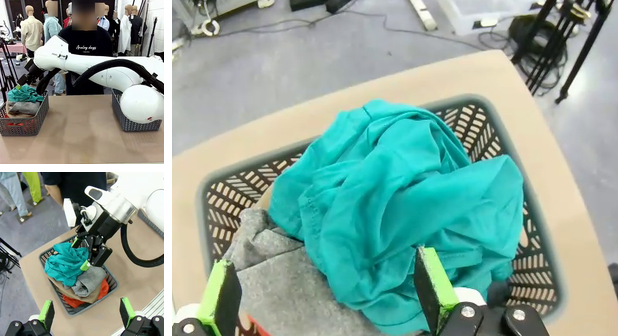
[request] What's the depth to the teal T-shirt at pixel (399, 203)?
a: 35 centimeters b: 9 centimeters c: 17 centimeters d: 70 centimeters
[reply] c: 17 centimeters
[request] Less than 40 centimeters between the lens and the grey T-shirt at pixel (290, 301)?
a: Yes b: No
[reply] a: Yes
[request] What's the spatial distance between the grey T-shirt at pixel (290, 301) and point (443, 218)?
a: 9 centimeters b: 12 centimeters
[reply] b: 12 centimeters
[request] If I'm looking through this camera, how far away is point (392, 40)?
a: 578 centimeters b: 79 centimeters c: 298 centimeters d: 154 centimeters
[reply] d: 154 centimeters
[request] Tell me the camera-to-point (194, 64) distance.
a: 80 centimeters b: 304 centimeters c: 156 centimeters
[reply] c: 156 centimeters
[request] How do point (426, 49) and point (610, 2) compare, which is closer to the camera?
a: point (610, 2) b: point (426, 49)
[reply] a: point (610, 2)
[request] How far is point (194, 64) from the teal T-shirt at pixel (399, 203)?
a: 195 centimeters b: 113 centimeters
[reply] a: 195 centimeters
